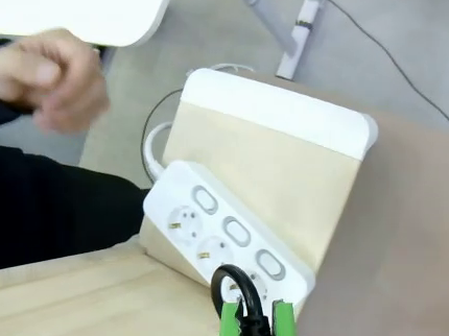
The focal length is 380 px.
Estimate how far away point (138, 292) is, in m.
0.33
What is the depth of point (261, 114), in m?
0.36
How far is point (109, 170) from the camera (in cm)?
173.2
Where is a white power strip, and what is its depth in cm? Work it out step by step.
Location: (202, 218)
Opposite edges: (198, 272), (253, 215)
Size in pixels = sqrt((253 - 198)**2 + (272 - 215)**2) = 79 px
True size ~ 7.7 cm
Depth = focal length * true size / size in pixels = 380 * 7.7 / 79 = 37.0 cm
